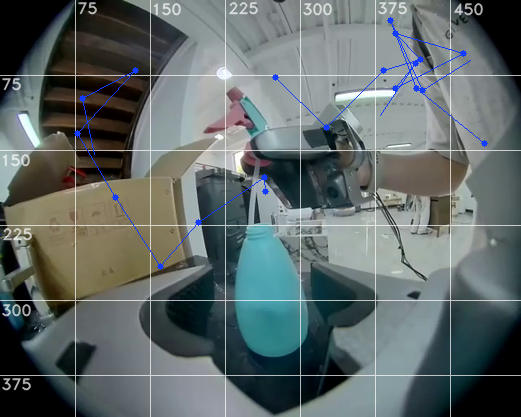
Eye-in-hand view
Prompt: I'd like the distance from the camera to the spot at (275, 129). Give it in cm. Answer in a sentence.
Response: The camera sees the spot at (275, 129) at a depth of 10.1 cm.

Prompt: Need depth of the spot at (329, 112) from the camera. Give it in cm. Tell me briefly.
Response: The spot at (329, 112) is at a depth of 13.1 cm.

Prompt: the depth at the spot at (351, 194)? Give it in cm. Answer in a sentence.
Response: From the look of it, the spot at (351, 194) is 13.8 cm from the camera.

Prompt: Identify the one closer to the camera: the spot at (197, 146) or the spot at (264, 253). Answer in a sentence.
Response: Between the spot at (197, 146) and the spot at (264, 253), the one closer to the camera is the spot at (264, 253).

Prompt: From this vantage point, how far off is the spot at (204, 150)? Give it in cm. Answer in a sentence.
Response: In this image, the depth of the spot at (204, 150) is roughly 41.5 cm.

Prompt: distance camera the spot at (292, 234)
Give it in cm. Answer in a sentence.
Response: From the lens, the spot at (292, 234) is about 109.1 cm away.

